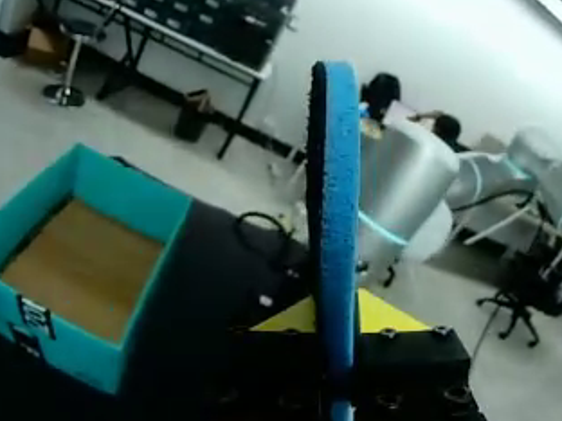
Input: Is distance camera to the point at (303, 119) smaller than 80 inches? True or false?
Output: false
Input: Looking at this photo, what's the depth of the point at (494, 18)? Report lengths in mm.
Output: I'd say 2623 millimeters.
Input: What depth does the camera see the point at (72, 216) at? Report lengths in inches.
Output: The point at (72, 216) sits about 30.1 inches away.
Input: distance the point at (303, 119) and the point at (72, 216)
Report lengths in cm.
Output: Around 270.5 centimeters.
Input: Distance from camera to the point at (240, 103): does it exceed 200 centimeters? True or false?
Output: true
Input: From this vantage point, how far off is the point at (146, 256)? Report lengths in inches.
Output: Somewhere near 31.4 inches.
